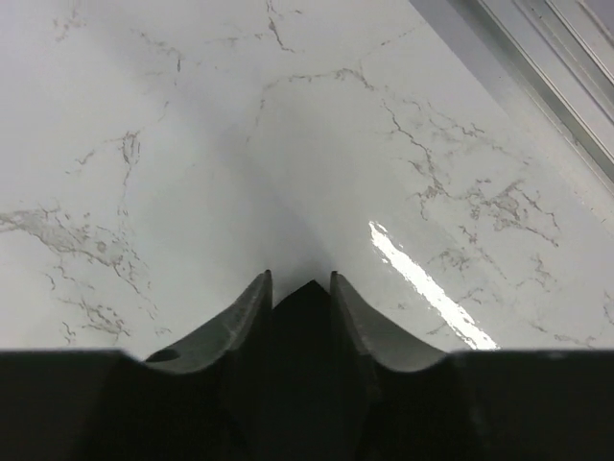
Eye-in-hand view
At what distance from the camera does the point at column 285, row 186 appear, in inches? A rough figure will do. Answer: 6 inches
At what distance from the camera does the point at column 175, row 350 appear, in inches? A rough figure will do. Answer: 3 inches
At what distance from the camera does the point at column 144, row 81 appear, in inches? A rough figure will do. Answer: 6 inches
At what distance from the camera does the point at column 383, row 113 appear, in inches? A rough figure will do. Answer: 6 inches
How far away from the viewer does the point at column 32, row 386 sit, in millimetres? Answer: 32 millimetres
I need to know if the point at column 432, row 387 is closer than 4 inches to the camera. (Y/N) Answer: Y
